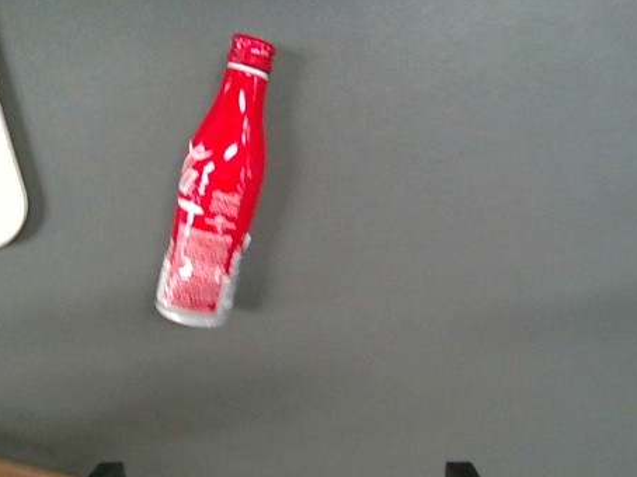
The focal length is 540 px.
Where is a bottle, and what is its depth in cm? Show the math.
Location: (220, 180)
Endpoints: (191, 324), (250, 37)
Size in the image = sqrt((250 - 191)^2 + (324 - 37)^2) = 293 px
Physical size ≈ 18.4 cm
Depth = focal length * physical size / size in the image = 540 * 18.4 / 293 = 33.9 cm
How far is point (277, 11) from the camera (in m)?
0.352
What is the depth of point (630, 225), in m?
0.387
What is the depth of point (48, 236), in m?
0.387
